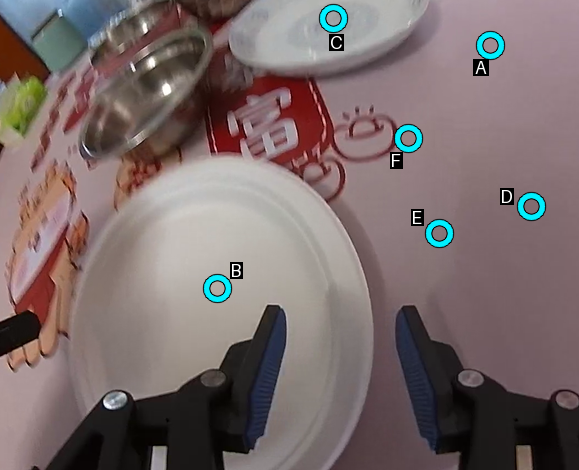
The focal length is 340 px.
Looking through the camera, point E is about 16.6 cm away.
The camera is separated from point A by 19.9 cm.
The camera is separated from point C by 26.4 cm.
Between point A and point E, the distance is 17.1 cm.
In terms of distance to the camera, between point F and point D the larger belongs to point F.
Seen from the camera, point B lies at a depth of 20.4 cm.
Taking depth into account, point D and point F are 8.6 cm apart.
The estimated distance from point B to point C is 25.3 cm.
